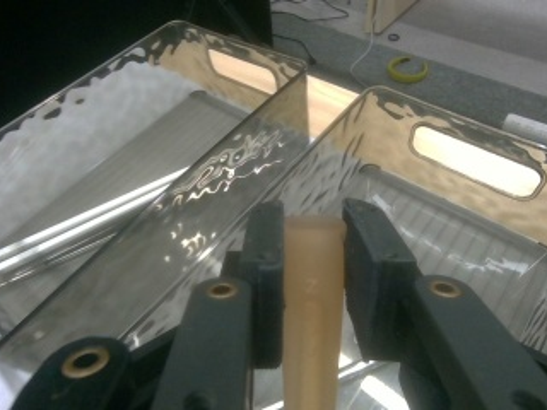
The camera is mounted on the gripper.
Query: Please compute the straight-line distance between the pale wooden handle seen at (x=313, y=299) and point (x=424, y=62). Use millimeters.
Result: 1624
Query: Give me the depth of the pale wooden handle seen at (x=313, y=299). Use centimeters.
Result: 8.7
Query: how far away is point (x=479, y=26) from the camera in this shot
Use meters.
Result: 1.610
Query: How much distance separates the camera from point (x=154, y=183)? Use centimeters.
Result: 31.9
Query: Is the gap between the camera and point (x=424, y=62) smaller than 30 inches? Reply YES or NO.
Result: NO
